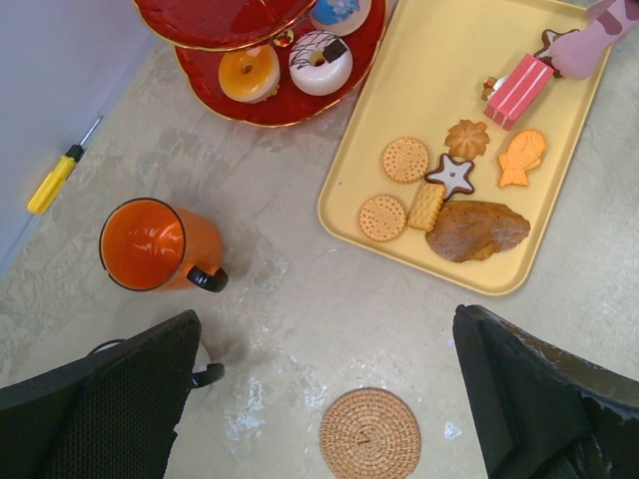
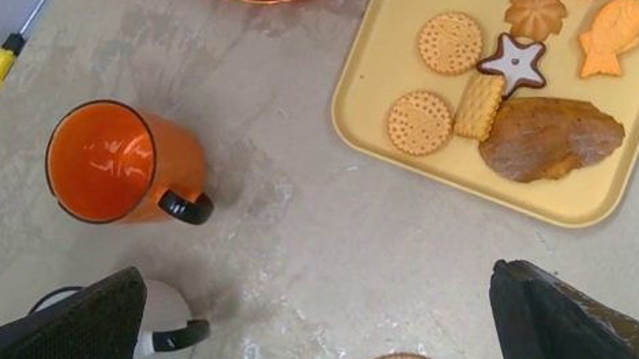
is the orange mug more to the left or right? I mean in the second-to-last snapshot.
left
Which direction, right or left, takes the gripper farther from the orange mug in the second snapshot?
right
